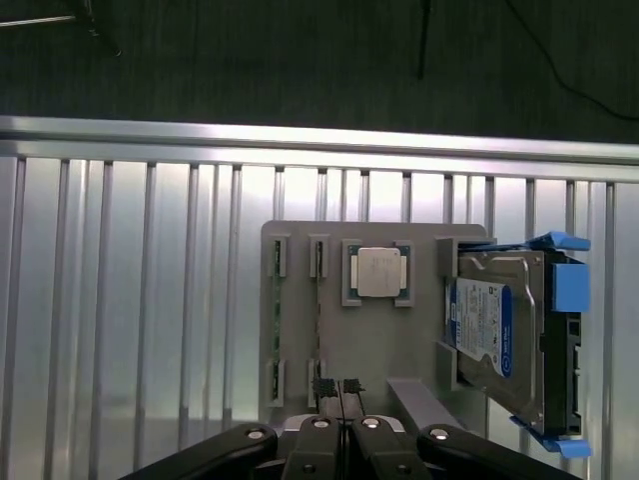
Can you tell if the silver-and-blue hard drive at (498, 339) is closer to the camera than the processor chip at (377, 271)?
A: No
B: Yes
B

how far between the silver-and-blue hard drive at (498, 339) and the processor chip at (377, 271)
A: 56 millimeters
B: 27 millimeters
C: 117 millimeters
C

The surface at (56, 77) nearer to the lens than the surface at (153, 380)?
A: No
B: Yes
A

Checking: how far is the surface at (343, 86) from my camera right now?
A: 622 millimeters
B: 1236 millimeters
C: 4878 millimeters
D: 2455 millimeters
B

